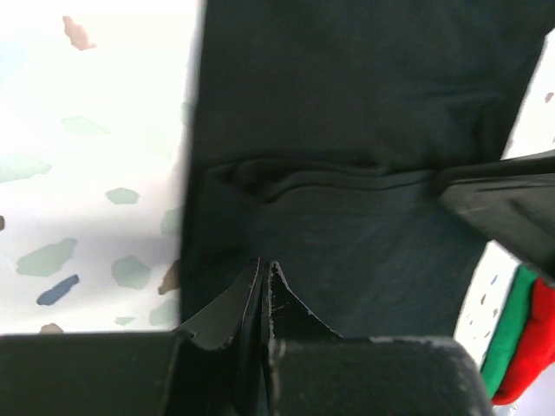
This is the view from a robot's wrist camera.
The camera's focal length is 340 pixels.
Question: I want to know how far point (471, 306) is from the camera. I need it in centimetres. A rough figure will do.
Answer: 37 cm or so.

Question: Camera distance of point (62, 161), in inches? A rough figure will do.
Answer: Roughly 5 in from the viewpoint.

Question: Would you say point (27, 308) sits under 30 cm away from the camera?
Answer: Yes.

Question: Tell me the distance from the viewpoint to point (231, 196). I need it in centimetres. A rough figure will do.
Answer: About 14 cm.

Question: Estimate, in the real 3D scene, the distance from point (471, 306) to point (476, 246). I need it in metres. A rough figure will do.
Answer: It's about 0.15 m.

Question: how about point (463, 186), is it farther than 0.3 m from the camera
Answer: No.

